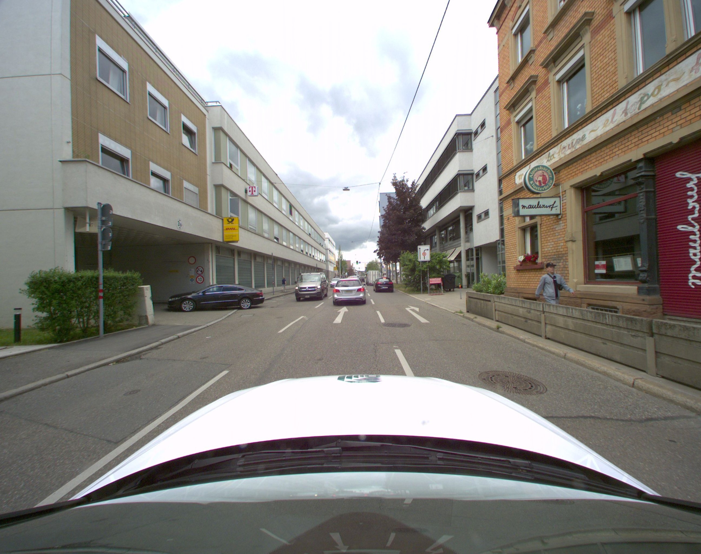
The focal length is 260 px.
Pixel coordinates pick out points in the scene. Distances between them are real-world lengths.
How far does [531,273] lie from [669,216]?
13.0 feet

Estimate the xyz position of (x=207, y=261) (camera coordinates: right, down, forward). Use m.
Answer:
(-10.06, -0.96, 17.82)

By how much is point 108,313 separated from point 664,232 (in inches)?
549

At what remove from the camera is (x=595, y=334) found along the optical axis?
4.53 metres

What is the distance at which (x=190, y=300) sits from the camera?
13.3m

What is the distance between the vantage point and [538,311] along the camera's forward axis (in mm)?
6007

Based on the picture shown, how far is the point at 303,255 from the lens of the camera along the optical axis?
1717 inches

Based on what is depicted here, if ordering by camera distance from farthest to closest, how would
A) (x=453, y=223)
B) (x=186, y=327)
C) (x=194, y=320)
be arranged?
(x=453, y=223)
(x=194, y=320)
(x=186, y=327)

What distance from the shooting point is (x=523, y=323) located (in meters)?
6.58

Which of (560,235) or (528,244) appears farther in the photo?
(528,244)

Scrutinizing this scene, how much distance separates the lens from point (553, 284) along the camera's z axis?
6.65 m

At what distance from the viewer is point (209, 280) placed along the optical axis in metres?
17.8

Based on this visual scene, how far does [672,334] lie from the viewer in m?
3.42

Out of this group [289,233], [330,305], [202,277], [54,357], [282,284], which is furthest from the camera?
[289,233]

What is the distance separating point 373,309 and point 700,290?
9028 millimetres

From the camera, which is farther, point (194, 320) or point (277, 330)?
point (194, 320)

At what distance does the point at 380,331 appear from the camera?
7.15 m

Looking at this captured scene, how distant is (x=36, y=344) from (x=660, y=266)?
14368 mm

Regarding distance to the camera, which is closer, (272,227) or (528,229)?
(528,229)

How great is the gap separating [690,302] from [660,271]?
717 millimetres

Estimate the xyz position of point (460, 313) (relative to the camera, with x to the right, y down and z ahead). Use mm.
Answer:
(3958, 1412, 9845)

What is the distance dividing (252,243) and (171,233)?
870 centimetres

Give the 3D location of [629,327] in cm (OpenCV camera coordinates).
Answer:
(413, 78, 395)
